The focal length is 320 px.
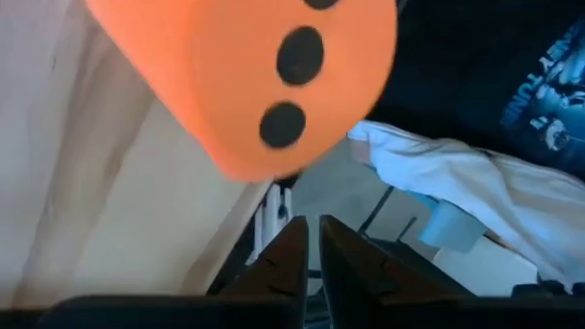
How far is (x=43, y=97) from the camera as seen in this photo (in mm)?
131

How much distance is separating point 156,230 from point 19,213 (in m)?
0.069

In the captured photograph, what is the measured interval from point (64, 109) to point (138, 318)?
0.138 m

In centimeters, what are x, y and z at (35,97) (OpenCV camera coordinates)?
(-10.6, -2.8, 12.9)

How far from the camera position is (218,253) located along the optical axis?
236 millimetres

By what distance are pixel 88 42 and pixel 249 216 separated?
146mm

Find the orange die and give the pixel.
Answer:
(263, 172)

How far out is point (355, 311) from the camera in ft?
0.230

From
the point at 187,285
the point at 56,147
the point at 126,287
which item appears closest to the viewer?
the point at 56,147

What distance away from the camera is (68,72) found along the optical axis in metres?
0.132

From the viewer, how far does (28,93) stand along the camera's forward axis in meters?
0.127

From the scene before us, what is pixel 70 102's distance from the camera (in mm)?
137

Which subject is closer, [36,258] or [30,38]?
[30,38]

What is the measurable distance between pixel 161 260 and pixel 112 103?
0.111 m

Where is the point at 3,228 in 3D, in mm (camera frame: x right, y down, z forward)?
(-136, 30, 146)

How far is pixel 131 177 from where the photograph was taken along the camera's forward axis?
0.169 m

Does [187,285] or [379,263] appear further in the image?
[187,285]

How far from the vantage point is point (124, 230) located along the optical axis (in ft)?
0.599
